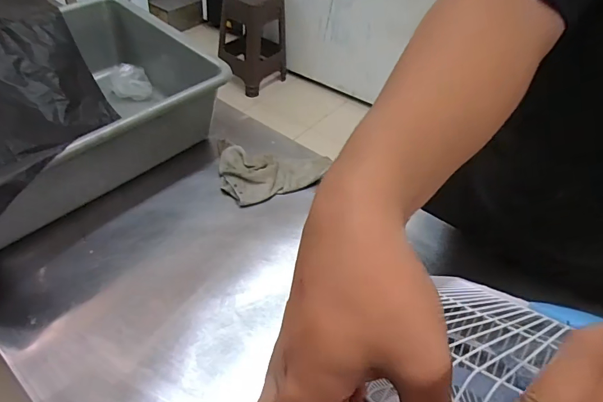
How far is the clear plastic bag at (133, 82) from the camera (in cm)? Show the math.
Endpoints: (111, 84), (152, 85)
Actual size ≈ 9.7 cm
Size in pixels = sqrt((152 - 111)^2 + (85 - 84)^2) = 41 px
Focal length ≈ 390 px
Distance from the camera = focal length * actual size / size in pixels = 390 * 9.7 / 41 = 92.3 cm
